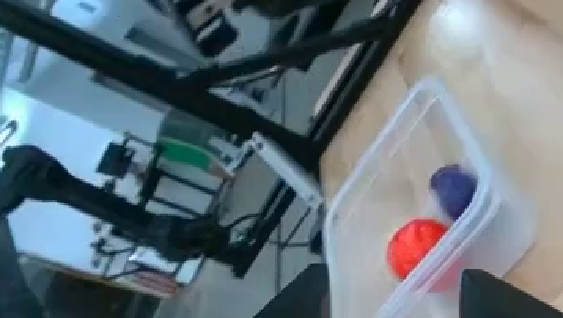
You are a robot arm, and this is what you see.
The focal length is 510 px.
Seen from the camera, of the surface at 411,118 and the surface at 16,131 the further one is the surface at 16,131.
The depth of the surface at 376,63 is 73.1 cm.
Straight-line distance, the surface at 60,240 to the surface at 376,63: 445.0 cm.
